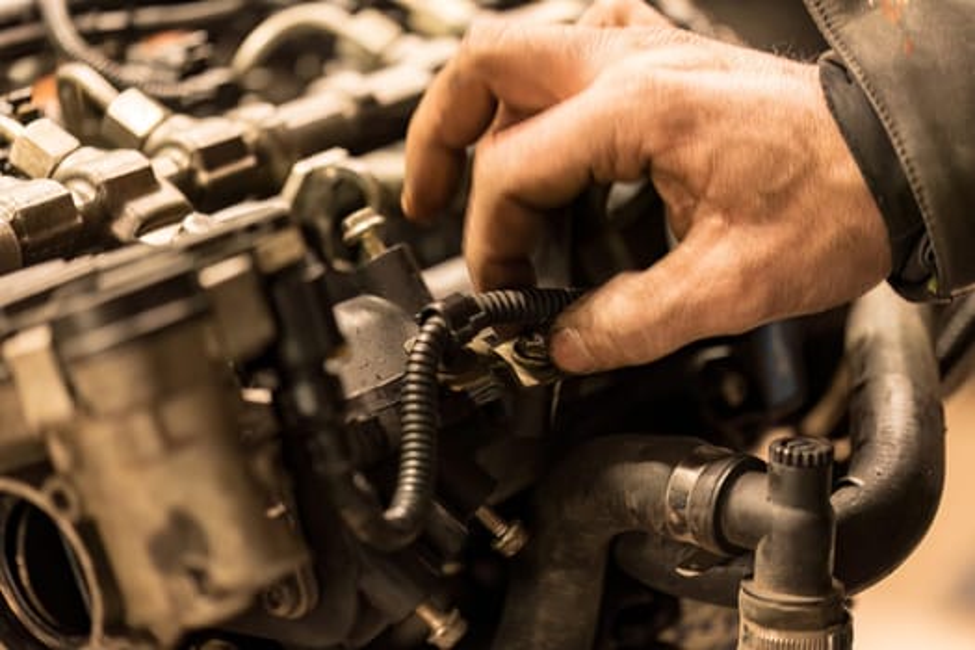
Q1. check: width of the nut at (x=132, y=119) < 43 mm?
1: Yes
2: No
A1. 1: Yes

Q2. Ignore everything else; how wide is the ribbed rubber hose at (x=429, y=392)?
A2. 12 mm.

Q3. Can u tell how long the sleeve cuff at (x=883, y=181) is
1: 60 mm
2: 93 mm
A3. 2: 93 mm

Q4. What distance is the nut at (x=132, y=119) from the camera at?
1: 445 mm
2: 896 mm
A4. 2: 896 mm

